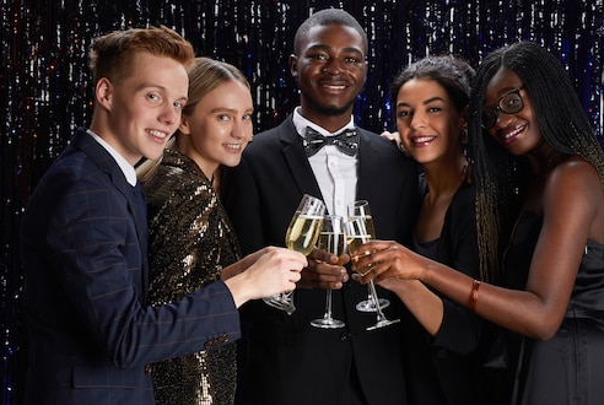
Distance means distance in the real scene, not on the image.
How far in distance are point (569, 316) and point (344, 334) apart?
28.3 inches

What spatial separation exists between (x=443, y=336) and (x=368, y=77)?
186 cm

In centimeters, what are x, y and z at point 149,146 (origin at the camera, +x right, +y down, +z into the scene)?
(-38, -14, 213)

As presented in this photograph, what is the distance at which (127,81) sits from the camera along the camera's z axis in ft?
7.04

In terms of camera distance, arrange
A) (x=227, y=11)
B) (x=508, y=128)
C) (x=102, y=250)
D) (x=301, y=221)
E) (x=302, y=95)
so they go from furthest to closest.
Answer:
(x=227, y=11) → (x=302, y=95) → (x=508, y=128) → (x=301, y=221) → (x=102, y=250)

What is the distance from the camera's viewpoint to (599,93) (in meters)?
4.12

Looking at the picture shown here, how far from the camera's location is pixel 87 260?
1.85 m

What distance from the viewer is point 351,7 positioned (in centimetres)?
420

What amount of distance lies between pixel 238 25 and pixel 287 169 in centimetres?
154

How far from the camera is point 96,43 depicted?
2185 millimetres

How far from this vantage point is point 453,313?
106 inches

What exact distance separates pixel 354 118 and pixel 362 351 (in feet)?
5.51

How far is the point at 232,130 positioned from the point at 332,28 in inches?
26.3

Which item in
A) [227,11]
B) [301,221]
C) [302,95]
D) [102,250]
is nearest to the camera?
[102,250]

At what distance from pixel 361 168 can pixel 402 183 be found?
0.16m

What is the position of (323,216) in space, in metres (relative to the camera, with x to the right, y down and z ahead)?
(0.06, 0.04, 2.31)

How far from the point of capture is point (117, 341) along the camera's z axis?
186cm

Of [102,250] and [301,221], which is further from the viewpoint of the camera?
[301,221]

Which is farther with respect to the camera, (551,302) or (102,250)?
(551,302)

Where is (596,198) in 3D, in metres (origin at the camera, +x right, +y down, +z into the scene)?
(0.87, -0.01, 2.49)

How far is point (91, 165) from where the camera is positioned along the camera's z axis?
6.47 ft

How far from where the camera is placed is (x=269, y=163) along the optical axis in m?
2.91

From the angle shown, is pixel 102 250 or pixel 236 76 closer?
pixel 102 250
